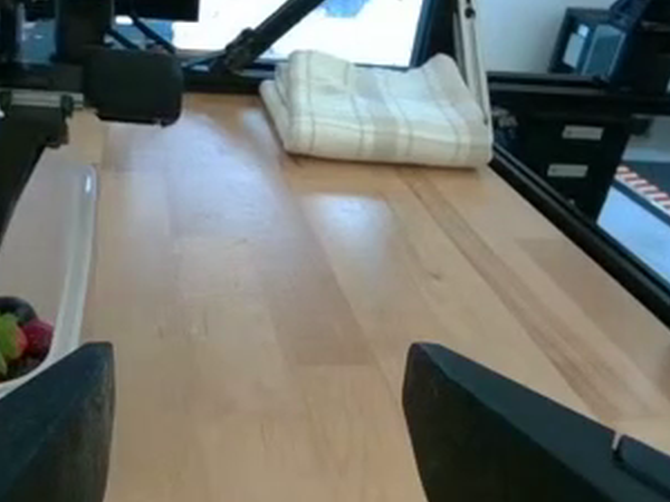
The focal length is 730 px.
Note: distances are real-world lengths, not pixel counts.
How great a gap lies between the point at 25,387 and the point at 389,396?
277 mm

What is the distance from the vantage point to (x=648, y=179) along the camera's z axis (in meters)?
2.783

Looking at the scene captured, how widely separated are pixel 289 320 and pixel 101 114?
0.154 meters

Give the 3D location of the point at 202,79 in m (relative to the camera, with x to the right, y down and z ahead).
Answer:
(-0.130, -0.168, 0.694)

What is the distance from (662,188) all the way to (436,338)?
8.356 ft

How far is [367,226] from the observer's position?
0.501 m

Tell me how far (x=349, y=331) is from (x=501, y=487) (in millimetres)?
306

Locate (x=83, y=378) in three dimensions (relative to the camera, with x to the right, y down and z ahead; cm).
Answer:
(-3.1, 1.6, 8.7)

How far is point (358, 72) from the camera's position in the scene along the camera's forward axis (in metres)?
0.671

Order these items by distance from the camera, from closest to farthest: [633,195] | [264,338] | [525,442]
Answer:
[525,442] → [264,338] → [633,195]

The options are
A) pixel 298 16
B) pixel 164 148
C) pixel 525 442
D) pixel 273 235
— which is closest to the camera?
pixel 525 442

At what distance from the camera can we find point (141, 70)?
28.3cm

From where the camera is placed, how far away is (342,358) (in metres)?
0.367

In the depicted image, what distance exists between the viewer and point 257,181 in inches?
21.14

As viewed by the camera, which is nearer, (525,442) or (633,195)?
(525,442)

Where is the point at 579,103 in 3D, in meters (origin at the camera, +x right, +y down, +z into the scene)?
(0.239, -0.148, 0.782)

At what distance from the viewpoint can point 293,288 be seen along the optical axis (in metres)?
0.415

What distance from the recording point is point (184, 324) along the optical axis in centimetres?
36.4

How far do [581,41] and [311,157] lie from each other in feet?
7.892

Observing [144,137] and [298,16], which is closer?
[144,137]

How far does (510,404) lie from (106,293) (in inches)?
12.62

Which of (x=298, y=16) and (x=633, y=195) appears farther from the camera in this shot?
(x=633, y=195)

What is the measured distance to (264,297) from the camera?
1.318ft
